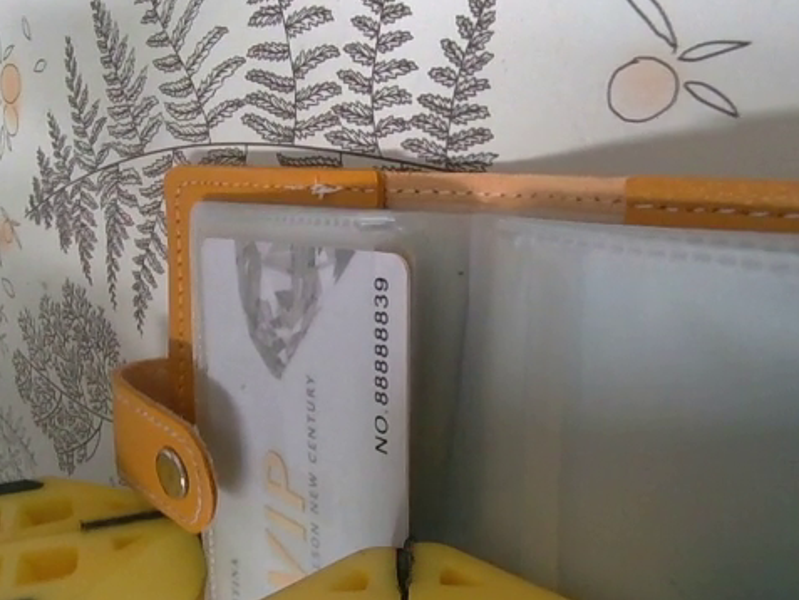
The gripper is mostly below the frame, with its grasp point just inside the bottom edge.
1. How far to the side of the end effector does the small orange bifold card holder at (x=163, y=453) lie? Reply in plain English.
The arm's lateral step to align the jaws with the small orange bifold card holder at (x=163, y=453) is 1.7in left.
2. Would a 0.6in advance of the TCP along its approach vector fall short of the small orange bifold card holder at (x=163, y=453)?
Yes
